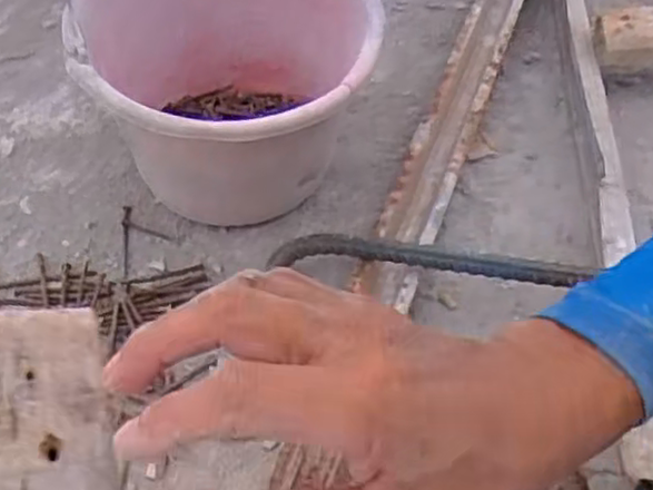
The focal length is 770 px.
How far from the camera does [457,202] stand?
641 mm

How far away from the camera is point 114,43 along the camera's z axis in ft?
2.120

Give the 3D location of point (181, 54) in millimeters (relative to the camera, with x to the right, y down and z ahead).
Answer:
(-130, -172, 674)

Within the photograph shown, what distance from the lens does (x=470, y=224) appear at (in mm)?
633

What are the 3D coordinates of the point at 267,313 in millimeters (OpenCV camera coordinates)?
(-21, 23, 268)

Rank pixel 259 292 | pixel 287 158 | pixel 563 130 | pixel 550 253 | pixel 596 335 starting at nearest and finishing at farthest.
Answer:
1. pixel 259 292
2. pixel 596 335
3. pixel 287 158
4. pixel 550 253
5. pixel 563 130

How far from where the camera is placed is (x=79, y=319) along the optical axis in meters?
0.313

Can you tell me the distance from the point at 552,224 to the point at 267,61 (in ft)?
0.916

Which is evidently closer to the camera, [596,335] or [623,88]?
[596,335]

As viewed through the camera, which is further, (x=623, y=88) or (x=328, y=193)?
(x=623, y=88)

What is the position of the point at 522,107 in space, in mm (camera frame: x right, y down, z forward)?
(176, -126, 712)

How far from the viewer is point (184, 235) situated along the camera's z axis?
2.057ft

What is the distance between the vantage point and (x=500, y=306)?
1.935 ft

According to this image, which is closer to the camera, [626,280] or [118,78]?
[626,280]

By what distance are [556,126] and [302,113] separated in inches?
12.04

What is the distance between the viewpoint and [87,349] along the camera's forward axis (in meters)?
0.311

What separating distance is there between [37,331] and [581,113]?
1.750 ft

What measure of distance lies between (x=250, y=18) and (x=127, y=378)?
1.497 ft

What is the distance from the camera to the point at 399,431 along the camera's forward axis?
0.837 ft

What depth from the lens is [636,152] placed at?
689 mm

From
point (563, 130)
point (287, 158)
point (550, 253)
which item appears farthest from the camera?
point (563, 130)

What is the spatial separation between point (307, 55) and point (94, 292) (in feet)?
0.886

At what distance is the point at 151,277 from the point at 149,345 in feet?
1.120
